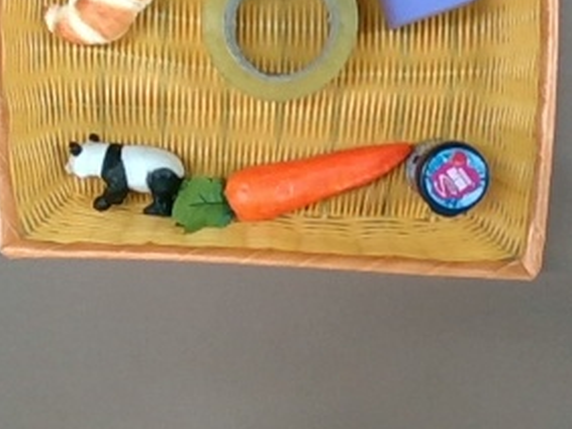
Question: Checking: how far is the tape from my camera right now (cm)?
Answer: 60.0 centimetres.

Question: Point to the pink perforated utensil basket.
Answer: No pink perforated utensil basket in view.

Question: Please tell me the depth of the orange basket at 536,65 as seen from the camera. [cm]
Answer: 54.4 centimetres.

